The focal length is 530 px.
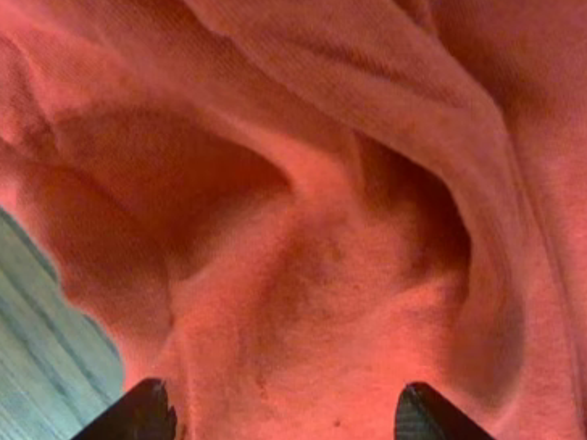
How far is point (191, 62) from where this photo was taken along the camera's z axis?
115 millimetres

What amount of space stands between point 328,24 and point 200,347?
0.277ft

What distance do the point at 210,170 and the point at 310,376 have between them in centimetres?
5.9

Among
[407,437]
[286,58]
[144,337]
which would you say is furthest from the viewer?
[144,337]

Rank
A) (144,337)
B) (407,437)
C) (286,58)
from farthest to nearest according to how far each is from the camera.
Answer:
(144,337) > (286,58) > (407,437)

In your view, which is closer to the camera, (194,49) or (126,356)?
(194,49)

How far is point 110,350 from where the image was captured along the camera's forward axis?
141mm

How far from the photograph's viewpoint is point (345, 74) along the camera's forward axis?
112 mm

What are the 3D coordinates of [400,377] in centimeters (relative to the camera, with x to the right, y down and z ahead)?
(2.8, 4.1, 13.8)

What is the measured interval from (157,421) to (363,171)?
0.228 ft

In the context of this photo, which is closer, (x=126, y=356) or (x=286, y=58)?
(x=286, y=58)

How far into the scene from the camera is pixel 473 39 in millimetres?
118

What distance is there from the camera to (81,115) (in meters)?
0.12

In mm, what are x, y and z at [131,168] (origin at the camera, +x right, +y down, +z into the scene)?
(-40, -13, 127)

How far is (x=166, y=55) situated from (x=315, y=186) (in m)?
0.04

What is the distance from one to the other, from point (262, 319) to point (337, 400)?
30 mm

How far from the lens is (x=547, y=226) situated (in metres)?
0.13

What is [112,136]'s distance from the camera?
0.12 meters

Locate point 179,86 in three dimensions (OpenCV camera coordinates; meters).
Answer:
(-0.026, -0.030, 0.118)

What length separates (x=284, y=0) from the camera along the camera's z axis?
0.351 ft

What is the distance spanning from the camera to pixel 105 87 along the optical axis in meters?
0.12

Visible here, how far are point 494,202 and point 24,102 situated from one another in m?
0.11
